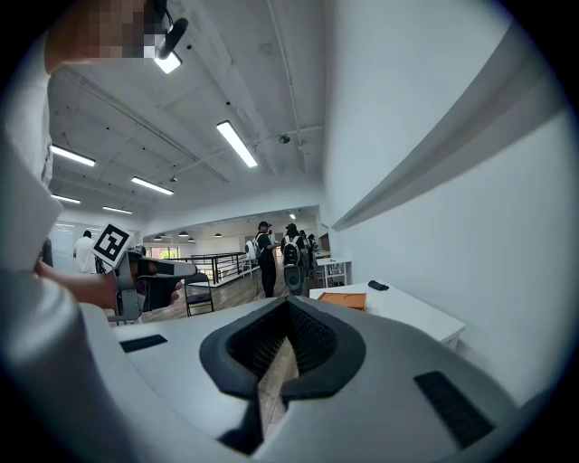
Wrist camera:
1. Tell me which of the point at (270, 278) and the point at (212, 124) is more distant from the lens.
point at (270, 278)
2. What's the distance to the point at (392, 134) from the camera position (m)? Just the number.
0.54
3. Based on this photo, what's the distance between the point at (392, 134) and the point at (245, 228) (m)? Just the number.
4.61
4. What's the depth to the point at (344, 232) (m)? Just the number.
2.61
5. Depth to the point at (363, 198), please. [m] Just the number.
1.14
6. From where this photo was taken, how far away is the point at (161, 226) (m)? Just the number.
4.29
